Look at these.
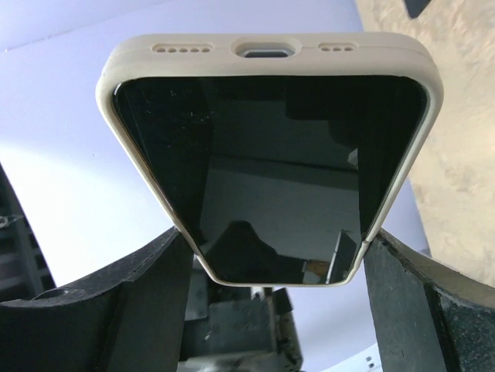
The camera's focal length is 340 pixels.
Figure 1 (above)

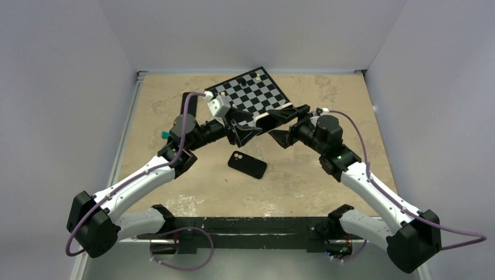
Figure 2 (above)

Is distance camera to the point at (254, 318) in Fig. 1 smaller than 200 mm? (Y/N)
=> N
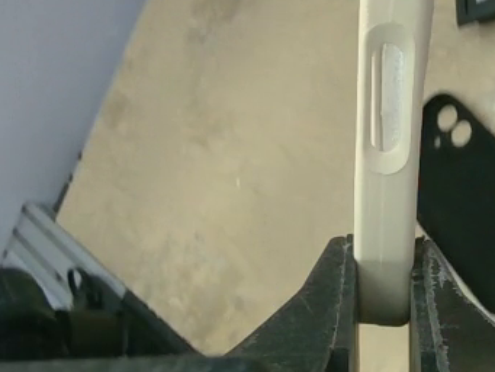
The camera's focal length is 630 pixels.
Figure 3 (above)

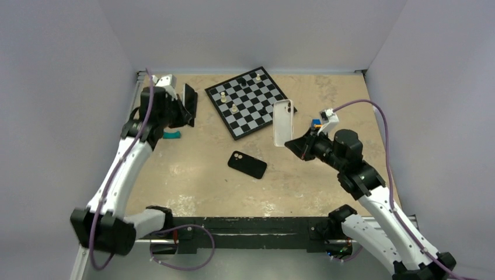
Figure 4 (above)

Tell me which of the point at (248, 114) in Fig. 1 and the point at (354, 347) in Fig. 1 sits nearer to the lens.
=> The closer one is the point at (248, 114) in Fig. 1.
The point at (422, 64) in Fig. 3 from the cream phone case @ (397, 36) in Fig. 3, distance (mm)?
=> That's roughly 7 mm.
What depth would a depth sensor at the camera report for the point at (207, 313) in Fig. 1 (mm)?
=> 257 mm or so.
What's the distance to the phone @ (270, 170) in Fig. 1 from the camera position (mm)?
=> The camera is 96 mm from the phone @ (270, 170) in Fig. 1.
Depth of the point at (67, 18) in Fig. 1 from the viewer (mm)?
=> It's roughly 822 mm from the lens.
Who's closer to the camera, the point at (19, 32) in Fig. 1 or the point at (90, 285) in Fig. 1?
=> That would be the point at (90, 285) in Fig. 1.
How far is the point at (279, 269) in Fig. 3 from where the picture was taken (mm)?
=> Roughly 506 mm.
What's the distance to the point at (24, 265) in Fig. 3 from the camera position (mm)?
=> Somewhere near 819 mm.
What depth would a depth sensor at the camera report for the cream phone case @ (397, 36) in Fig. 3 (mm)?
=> 104 mm.
